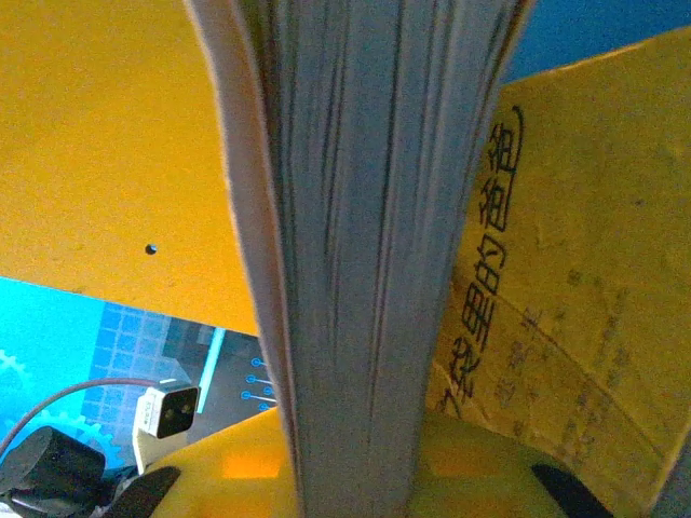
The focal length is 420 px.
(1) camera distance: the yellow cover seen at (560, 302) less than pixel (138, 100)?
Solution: yep
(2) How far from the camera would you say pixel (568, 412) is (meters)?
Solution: Estimated at 0.079 m.
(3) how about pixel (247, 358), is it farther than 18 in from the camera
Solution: yep
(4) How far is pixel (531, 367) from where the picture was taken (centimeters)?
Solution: Approximately 9.1 cm.
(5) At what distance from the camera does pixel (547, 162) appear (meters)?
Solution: 0.100 m, roughly.
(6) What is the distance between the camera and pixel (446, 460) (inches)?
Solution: 2.7 in or so.
